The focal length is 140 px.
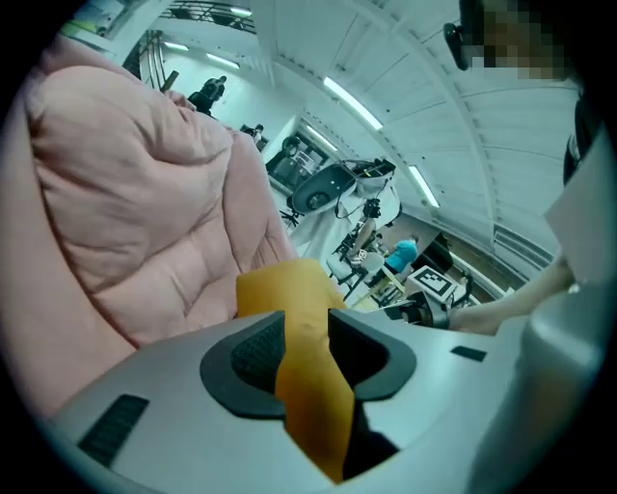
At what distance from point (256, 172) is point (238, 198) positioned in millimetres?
100

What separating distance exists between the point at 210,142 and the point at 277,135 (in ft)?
13.977

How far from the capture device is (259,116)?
305.8 centimetres

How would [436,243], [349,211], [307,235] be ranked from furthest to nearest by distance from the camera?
[436,243]
[307,235]
[349,211]

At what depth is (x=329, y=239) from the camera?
1.090 metres

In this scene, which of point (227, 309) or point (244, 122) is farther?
point (244, 122)

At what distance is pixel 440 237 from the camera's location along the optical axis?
1.886 meters

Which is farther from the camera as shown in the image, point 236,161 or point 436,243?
point 436,243

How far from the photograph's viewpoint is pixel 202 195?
22.4 cm

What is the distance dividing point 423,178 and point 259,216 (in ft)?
11.227

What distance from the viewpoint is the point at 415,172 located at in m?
2.386

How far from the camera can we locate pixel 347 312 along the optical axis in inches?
3.50

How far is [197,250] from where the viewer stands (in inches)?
10.58

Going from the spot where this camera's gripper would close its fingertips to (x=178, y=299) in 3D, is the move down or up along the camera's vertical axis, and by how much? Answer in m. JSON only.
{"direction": "down", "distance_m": 0.047}

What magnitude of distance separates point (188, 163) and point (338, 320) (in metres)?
0.268

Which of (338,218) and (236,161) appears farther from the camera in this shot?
(338,218)

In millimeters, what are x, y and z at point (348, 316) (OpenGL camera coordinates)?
(25, -46, -81)

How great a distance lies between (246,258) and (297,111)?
4.579 m

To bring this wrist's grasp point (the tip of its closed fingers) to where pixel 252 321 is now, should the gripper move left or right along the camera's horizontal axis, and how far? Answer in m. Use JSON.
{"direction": "left", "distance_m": 0.040}

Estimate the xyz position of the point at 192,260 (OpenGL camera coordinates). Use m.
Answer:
(-0.232, -0.038, -0.249)

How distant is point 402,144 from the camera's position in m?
2.414

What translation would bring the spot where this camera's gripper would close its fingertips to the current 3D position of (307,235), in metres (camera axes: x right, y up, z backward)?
(-0.007, 0.100, -1.096)

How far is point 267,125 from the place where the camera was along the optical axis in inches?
127.21

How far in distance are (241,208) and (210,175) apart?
163 millimetres

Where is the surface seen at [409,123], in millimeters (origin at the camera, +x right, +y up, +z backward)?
(1776, 2041, -1792)

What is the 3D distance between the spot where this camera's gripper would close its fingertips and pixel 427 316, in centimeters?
15.1

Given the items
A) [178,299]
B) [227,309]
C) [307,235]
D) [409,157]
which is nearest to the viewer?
[178,299]
